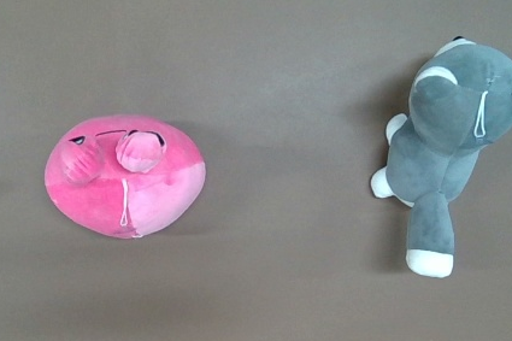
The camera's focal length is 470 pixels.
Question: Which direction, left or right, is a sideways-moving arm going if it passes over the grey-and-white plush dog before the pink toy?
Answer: Left.

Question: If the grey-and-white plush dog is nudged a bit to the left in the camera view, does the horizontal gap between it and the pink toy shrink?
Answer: Yes.

